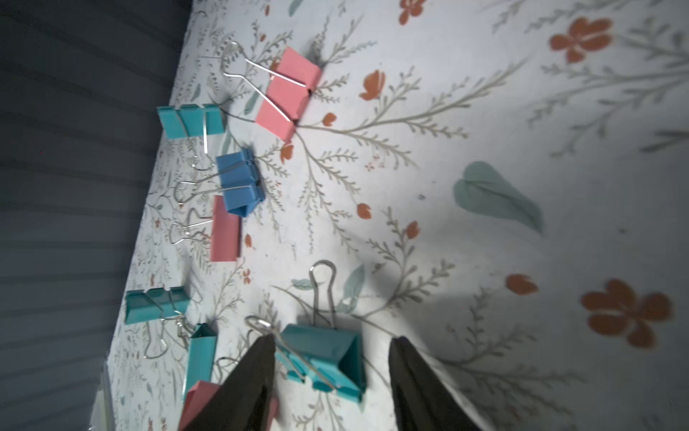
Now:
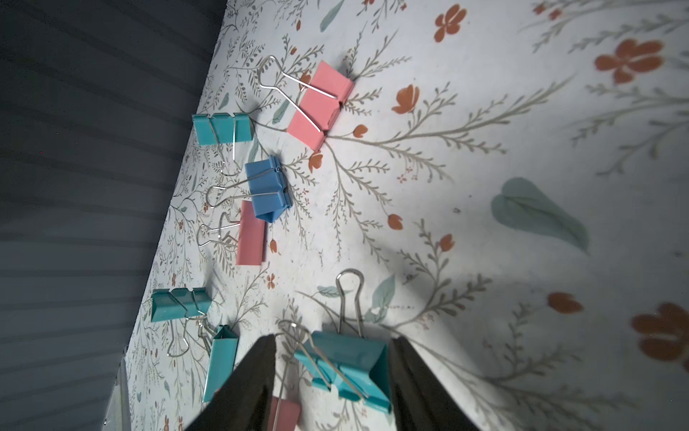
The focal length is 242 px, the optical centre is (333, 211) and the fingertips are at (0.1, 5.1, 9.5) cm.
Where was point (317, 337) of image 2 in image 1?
[292, 331]
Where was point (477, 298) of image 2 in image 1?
[441, 284]
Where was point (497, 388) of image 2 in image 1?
[460, 370]
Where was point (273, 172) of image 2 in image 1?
[245, 165]
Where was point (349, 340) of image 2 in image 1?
[322, 332]
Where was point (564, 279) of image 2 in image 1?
[521, 261]
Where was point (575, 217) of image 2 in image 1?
[531, 198]
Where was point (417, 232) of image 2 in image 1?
[384, 220]
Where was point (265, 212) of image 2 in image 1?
[238, 206]
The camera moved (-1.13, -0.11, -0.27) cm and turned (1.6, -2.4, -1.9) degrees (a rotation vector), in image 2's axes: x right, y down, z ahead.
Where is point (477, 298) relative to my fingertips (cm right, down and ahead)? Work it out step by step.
Match in image 1: (441, 284)
Lens distortion: small
Corrected for the turn = (441, 284) rotated by (-1.6, 2.4, 1.9) degrees = (452, 297)
Disparity in x = 452 - 477 = -25 px
Pixels from centre = 452 - 333 = 119 px
Depth = (focal length * move right - pixels from centre * move ahead) / disparity = (242 * (-1.13) - 119 * (-0.27)) / (-25) = (-273.46 - (-32.13)) / (-25) = -241.33 / (-25) = 9.7 cm
Right of the camera: about 5.7 cm
Down from the camera: about 3.3 cm
Offset = (right, down, depth) - fingertips = (5.7, 3.3, 9.7) - (0.1, 5.1, 9.5) = (5.6, -1.8, 0.2) cm
Would closing now pinch that exact spot? no
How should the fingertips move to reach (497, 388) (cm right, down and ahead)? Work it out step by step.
Match in image 1: (460, 370)
Lens distortion: small
Corrected for the turn = (460, 370) rotated by (-1.6, 2.4, 1.9) degrees = (470, 388)
Disparity in x = 470 - 497 = -27 px
Pixels from centre = 470 - 333 = 137 px
Depth = (focal length * move right - pixels from centre * move ahead) / disparity = (242 * (-1.13) - 137 * (-0.27)) / (-27) = (-273.46 - (-36.99)) / (-27) = -236.47 / (-27) = 8.8 cm
Right of the camera: about 6.0 cm
Down from the camera: about 6.0 cm
Offset = (right, down, depth) - fingertips = (6.0, 6.0, 8.8) - (0.1, 5.1, 9.5) = (5.9, 0.9, -0.7) cm
Would closing now pinch that exact spot? no
